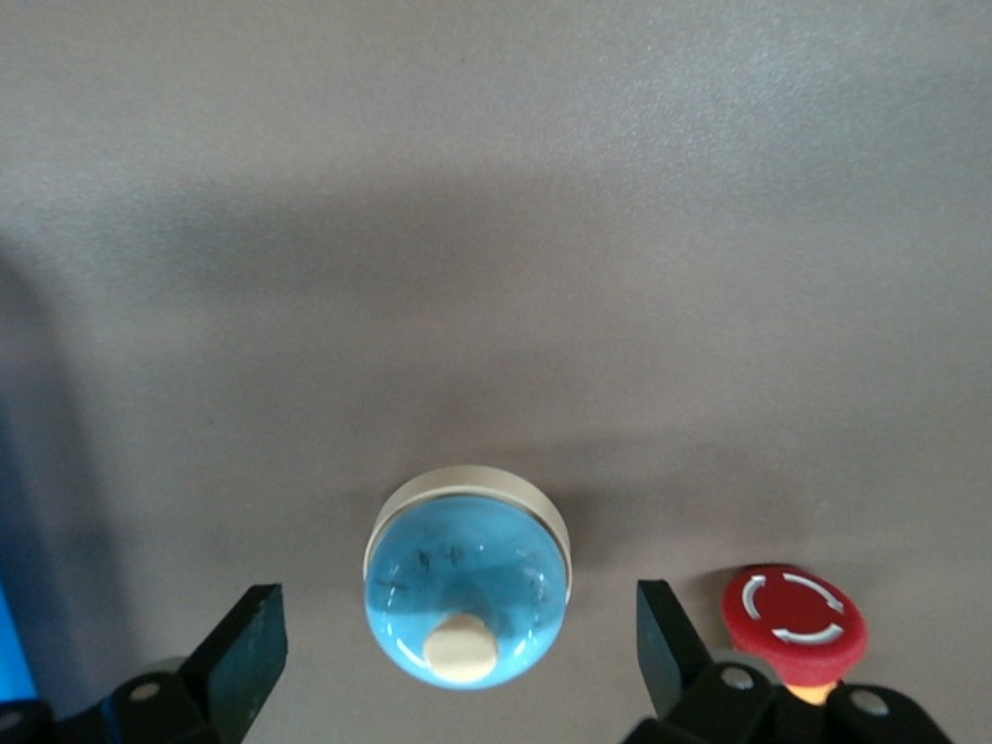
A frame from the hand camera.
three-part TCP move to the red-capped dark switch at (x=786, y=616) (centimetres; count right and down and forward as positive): 9.4, 1.2, 0.7
